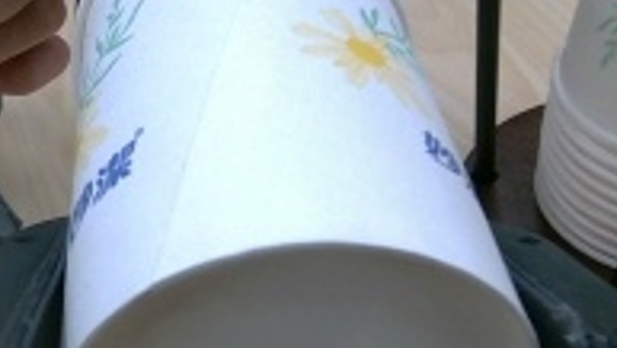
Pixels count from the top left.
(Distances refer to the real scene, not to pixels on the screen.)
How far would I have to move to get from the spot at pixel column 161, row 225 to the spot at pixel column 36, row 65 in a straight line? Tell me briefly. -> Around 17.6 cm.
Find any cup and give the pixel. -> column 282, row 276
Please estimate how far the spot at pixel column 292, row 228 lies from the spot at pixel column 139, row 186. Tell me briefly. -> Straight line: 1.8 cm.
